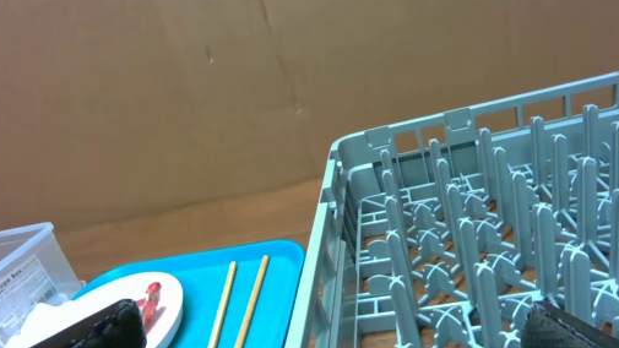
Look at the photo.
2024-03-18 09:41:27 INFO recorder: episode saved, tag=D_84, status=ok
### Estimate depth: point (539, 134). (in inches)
around 16.4 inches

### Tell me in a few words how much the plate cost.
Can't tell from the photo.

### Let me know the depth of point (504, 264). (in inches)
around 12.3 inches

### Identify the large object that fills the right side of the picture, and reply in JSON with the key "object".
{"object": "grey plastic rack with upright prongs"}

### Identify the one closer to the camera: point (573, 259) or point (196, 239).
point (573, 259)

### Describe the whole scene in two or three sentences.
A grey plastic rack with rows of upright prongs stands on a brown surface, next to a blue tray holding two thin wooden sticks and a white plate with something red on it. A clear plastic container sits at the left edge, and a plain brown wall rises behind everything. Dark gripper fingertips show at the bottom corners.

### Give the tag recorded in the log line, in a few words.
D_84

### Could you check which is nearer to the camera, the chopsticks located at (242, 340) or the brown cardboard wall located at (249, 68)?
the chopsticks

